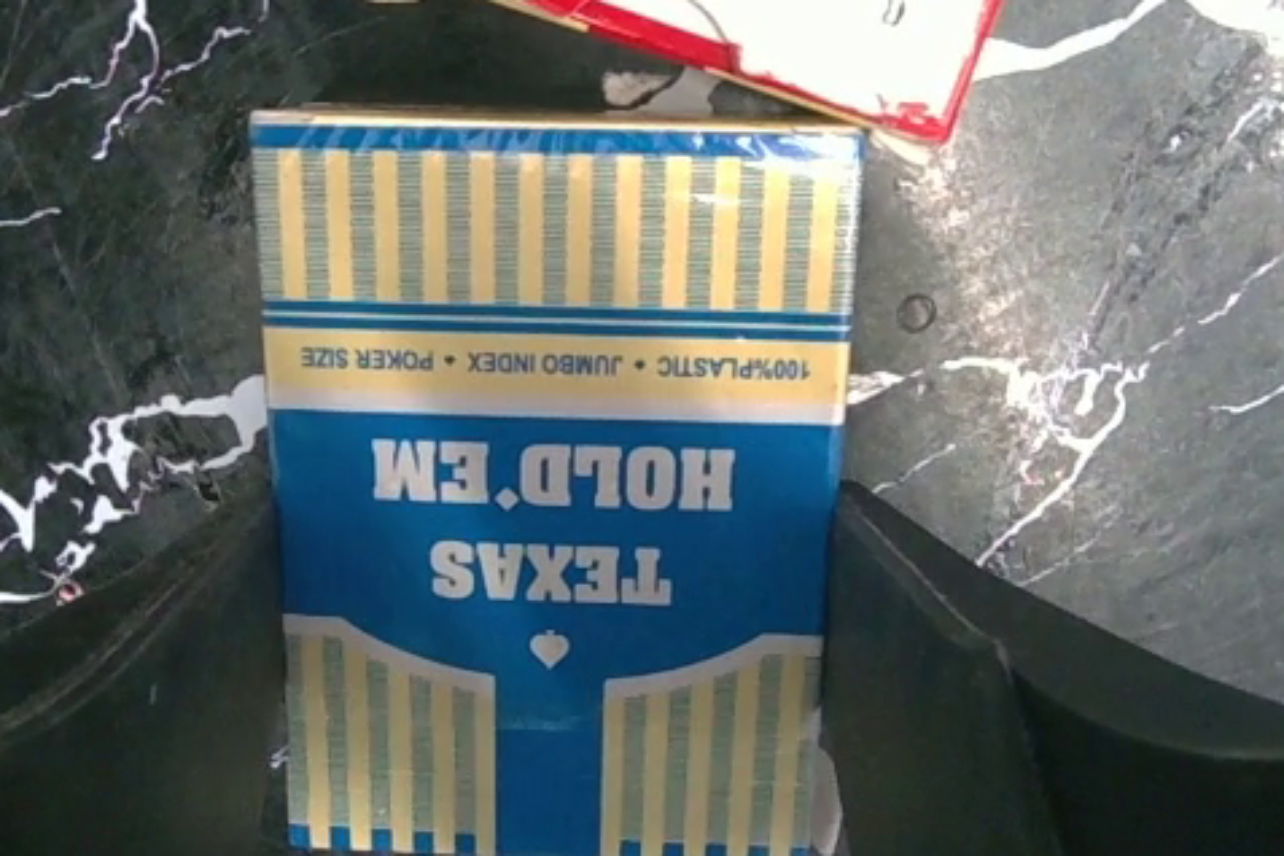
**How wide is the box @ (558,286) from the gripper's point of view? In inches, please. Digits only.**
2.5

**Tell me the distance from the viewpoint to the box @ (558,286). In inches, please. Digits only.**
4.9

